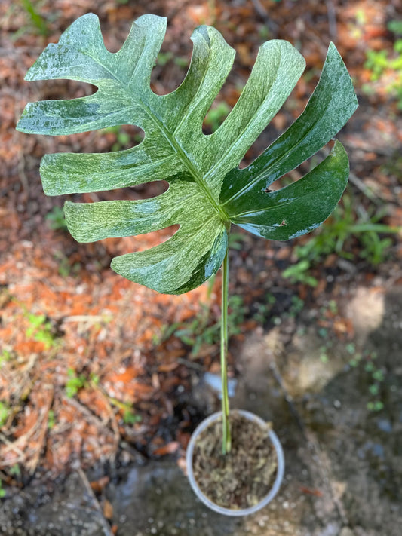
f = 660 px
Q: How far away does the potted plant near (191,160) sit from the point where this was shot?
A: 60.6 centimetres.
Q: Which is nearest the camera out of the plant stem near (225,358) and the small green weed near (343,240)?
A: The plant stem.
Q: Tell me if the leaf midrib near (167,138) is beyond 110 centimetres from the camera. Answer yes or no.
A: No.
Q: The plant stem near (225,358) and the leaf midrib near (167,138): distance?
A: 22.4 centimetres.
